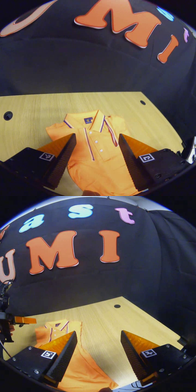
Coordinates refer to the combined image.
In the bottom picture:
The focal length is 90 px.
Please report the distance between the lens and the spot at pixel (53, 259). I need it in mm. 464 mm
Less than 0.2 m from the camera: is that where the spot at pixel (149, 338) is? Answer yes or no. No
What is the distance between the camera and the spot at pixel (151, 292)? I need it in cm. 65.2 cm
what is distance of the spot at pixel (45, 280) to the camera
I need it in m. 0.522 m
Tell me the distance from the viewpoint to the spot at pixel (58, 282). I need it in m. 0.560 m
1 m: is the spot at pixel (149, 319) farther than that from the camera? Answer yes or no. No
